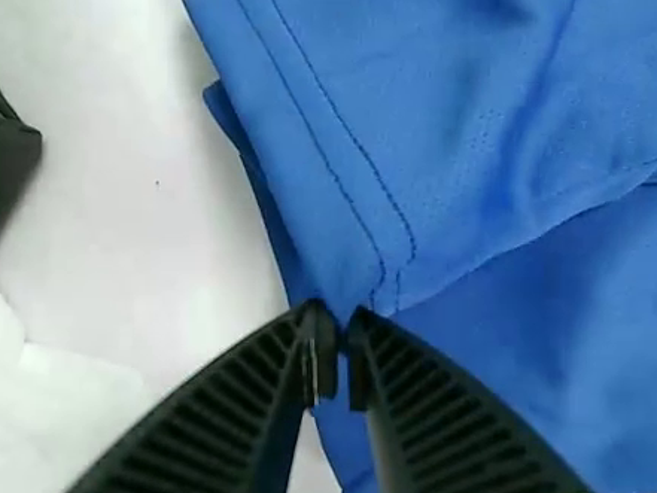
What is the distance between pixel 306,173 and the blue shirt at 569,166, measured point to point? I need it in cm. 6.2
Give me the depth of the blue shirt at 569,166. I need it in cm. 15.4
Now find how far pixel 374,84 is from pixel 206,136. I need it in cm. 6.0
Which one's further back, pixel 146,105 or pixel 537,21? pixel 146,105
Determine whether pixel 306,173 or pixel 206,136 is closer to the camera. pixel 306,173
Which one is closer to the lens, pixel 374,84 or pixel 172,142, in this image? pixel 374,84
